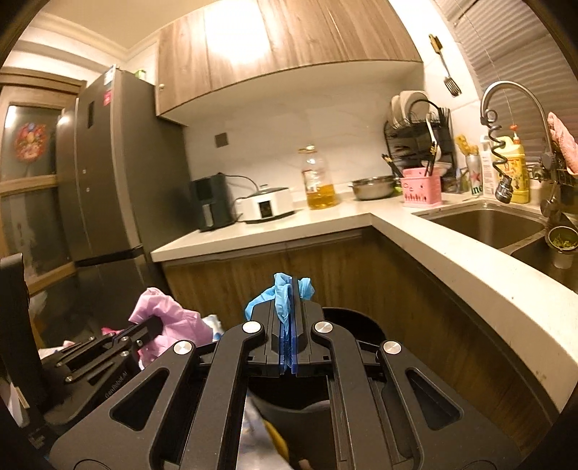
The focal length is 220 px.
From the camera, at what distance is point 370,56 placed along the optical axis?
0.803 meters

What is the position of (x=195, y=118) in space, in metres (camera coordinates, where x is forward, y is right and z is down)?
(1.224, -0.596, -0.735)

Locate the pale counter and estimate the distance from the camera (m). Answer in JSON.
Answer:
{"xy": [415, 231], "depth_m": 0.430}

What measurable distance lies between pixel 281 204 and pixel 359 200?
16.89 inches

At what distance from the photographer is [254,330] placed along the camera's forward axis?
0.078 m

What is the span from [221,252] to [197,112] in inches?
35.86

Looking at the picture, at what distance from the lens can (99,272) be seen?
84.3cm

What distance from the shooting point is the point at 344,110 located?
1.214 meters

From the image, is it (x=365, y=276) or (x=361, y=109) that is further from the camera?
(x=361, y=109)

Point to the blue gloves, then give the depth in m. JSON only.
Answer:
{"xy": [280, 293], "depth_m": 0.111}

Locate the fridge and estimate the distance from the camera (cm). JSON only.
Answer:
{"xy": [119, 174], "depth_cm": 74.3}

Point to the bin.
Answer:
[358, 336]

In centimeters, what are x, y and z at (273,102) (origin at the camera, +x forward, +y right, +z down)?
(124.7, -8.4, -81.7)

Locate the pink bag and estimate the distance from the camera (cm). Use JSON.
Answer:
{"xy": [170, 316], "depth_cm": 16.6}

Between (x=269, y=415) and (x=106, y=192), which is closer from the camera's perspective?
(x=269, y=415)

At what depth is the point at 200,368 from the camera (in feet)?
0.210

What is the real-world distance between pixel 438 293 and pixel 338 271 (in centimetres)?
50.6

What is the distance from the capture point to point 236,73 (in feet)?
2.942

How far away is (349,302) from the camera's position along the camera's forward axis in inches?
34.51

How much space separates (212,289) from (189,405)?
94.8 centimetres

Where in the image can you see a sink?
[484,222]

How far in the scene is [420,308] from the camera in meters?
0.449

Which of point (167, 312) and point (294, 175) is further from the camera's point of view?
point (294, 175)
